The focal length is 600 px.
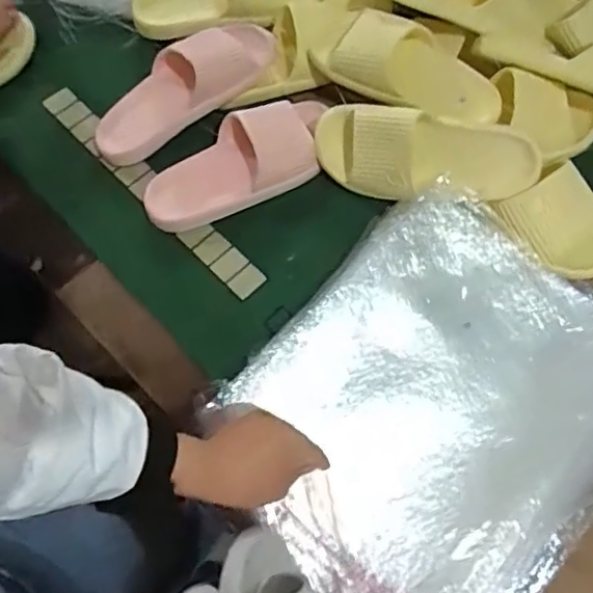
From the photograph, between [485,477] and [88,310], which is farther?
[88,310]

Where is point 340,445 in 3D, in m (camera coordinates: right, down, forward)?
(0.044, 0.148, 0.595)

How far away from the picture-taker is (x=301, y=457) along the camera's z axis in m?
0.503

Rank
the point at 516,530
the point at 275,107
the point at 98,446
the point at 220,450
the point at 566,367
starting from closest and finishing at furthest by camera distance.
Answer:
the point at 98,446
the point at 220,450
the point at 516,530
the point at 566,367
the point at 275,107

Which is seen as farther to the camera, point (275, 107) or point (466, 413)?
point (275, 107)

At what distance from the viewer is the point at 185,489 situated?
43.2 cm

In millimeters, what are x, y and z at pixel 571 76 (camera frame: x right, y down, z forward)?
(320, -255, 678)

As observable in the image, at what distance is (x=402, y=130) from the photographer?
65.5 cm

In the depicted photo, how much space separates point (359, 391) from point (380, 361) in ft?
0.123

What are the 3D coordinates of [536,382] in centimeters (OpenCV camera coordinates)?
(25.0, 9.0, 61.4)

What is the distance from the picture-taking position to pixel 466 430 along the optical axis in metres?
0.600

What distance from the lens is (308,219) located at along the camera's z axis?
71.2cm

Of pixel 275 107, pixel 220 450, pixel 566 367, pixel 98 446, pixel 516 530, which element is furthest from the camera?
pixel 275 107

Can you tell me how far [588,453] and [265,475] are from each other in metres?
0.331

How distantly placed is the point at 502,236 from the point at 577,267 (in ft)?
0.329

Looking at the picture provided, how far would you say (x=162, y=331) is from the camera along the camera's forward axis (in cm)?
68.4

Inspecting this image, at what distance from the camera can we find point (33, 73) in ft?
2.614

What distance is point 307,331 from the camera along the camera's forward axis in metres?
0.611

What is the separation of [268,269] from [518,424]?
0.317 m

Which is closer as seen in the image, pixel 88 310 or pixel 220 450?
pixel 220 450

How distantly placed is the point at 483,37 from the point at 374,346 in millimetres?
386

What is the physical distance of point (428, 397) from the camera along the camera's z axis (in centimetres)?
61.0

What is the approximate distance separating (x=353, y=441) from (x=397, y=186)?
11.80 inches
